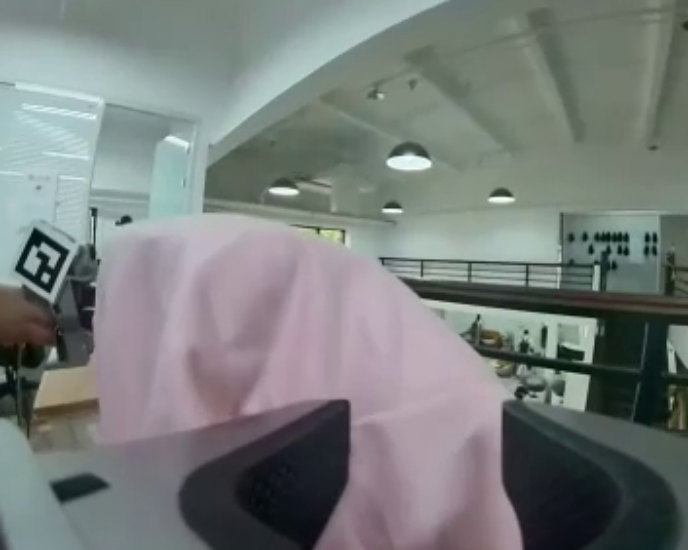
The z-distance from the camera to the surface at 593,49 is 2153 mm.
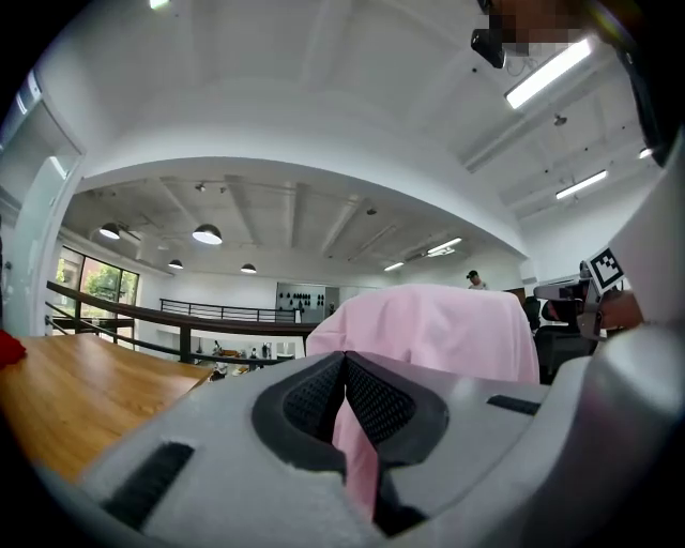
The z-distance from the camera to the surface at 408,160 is 1668 mm.
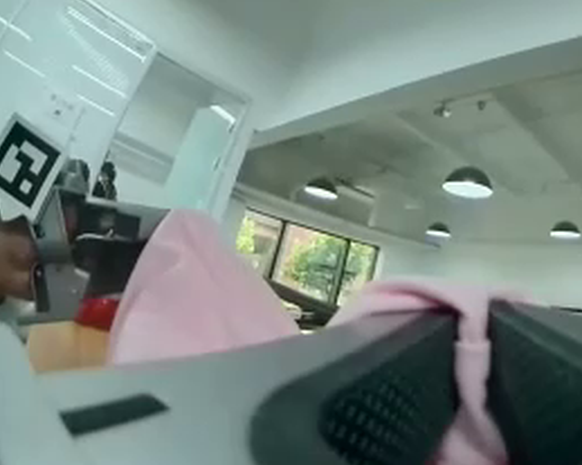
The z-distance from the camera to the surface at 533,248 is 5441 mm.
